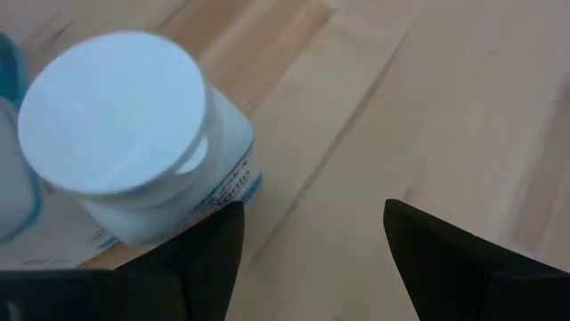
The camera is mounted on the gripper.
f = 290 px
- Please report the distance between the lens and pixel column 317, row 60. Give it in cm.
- Approx. 16.9cm.
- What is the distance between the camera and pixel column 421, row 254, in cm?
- Approx. 8.1cm.
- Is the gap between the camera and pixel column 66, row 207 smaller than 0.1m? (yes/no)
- No.
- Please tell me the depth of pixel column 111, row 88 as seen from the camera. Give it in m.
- Approx. 0.062m.
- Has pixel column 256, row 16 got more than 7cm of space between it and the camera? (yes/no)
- Yes.
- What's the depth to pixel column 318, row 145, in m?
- Approx. 0.152m.
